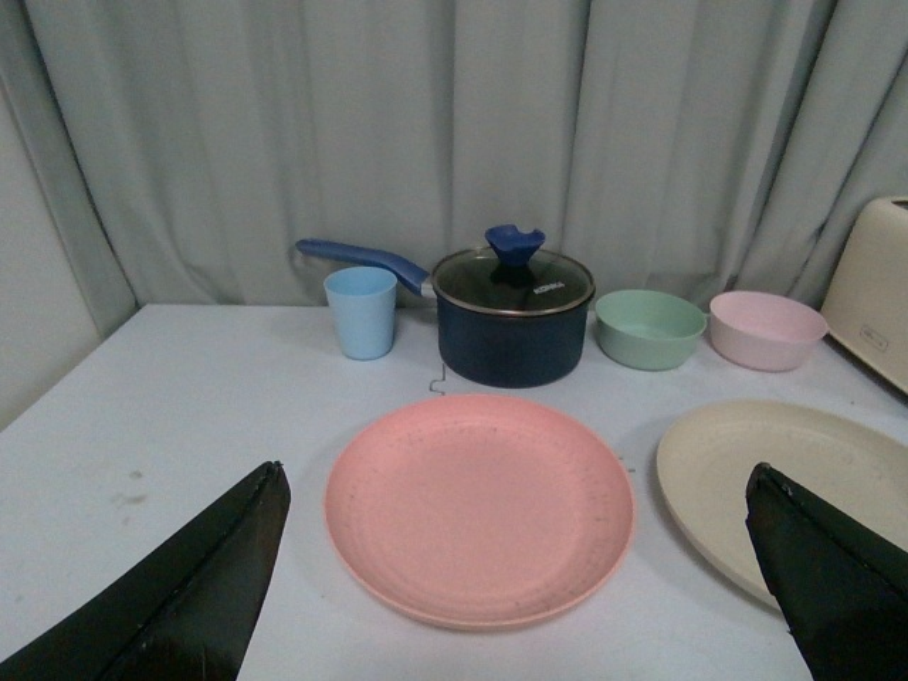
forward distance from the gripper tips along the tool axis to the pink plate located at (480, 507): 24.5 cm
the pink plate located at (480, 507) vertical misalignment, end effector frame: down by 26.0 cm
